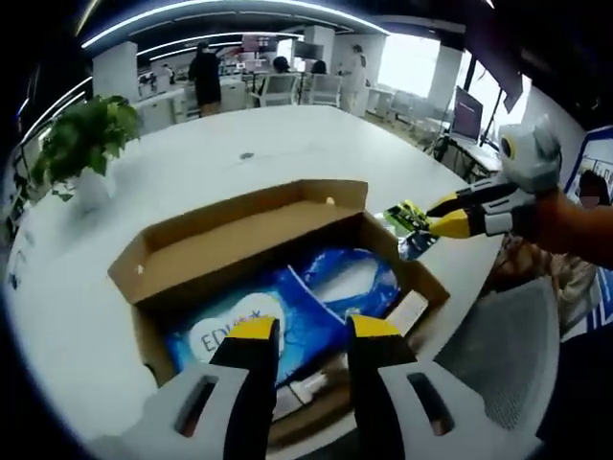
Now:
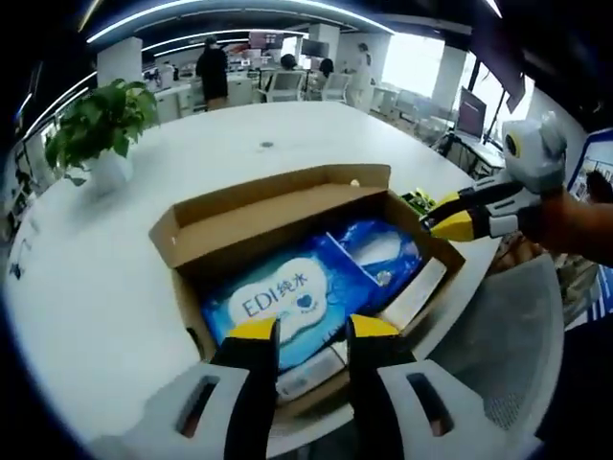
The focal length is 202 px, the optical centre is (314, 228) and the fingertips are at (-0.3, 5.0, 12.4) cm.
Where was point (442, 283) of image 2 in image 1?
[422, 318]
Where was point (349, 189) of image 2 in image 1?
[323, 209]
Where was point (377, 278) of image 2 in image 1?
[344, 316]
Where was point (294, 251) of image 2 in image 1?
[252, 286]
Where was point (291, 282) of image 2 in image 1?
[248, 319]
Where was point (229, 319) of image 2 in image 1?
[190, 351]
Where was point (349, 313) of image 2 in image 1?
[307, 355]
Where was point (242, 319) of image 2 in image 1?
[201, 353]
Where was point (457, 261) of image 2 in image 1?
[440, 294]
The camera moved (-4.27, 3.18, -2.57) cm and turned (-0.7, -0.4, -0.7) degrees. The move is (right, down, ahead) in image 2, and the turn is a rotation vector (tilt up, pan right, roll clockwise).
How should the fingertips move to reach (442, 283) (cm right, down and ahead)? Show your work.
In image 1: (422, 318)
Lens distortion: too large to triangulate
Depth by eye ≈ 21.1 cm
Right of the camera ≈ 16.1 cm
Down from the camera ≈ 6.9 cm
From the fingertips = (right, down, depth) − fingertips = (16.1, 6.9, 21.1) − (-0.3, 5.0, 12.4) = (16.4, 1.9, 8.7) cm
Is that point where the fingertips would close? no
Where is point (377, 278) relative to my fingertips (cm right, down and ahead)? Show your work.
In image 1: (344, 316)
Lens distortion: too large to triangulate
Depth by eye ≈ 22.6 cm
Right of the camera ≈ 7.5 cm
Down from the camera ≈ 5.9 cm
From the fingertips = (right, down, depth) − fingertips = (7.5, 5.9, 22.6) − (-0.3, 5.0, 12.4) = (7.8, 0.9, 10.2) cm
Is that point where the fingertips would close? no
